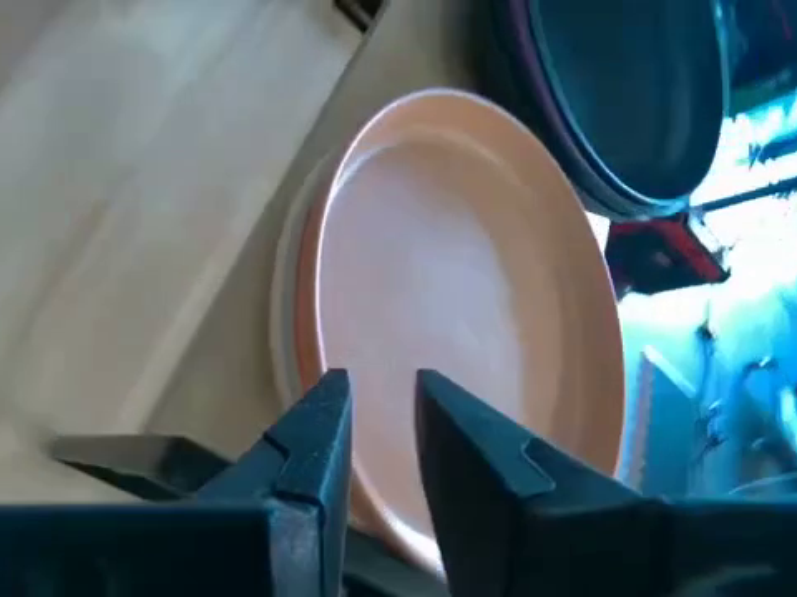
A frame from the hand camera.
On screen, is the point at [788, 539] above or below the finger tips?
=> Below.
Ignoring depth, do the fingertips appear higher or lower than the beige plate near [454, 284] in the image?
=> Lower.
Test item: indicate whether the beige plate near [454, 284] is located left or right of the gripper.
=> Right.
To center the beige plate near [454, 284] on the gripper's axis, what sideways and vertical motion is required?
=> Right 41 mm, down 25 mm.
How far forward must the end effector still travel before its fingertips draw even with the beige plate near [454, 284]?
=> 139 mm.
